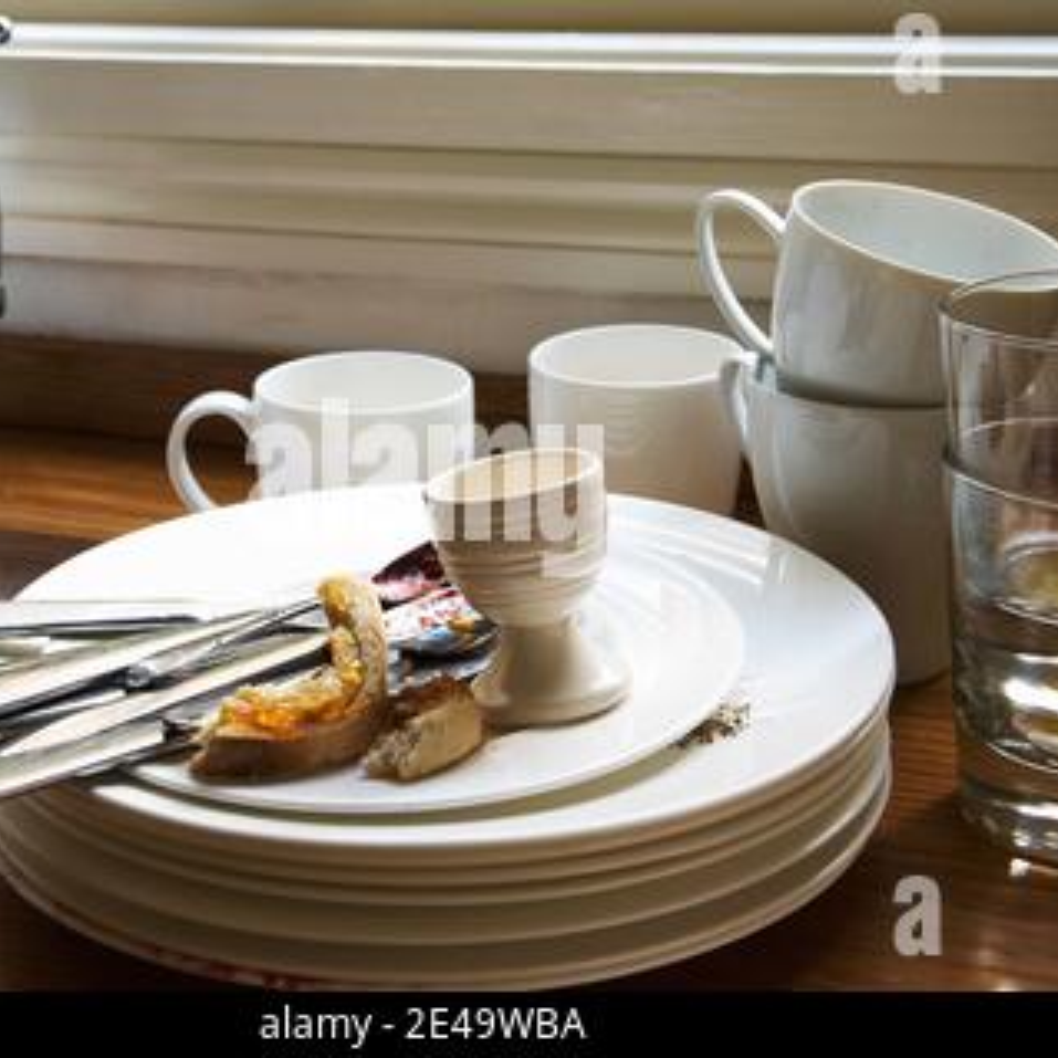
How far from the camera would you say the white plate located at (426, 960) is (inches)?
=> It's 30.5 in away.
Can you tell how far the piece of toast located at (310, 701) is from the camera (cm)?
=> 82.9 cm from the camera.
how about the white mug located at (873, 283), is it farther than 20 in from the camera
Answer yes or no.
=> yes
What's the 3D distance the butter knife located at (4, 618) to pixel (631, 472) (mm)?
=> Straight line: 248 mm.
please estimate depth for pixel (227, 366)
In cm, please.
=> About 123.6 cm.
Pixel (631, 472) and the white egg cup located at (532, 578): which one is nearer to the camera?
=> Going with the white egg cup located at (532, 578).
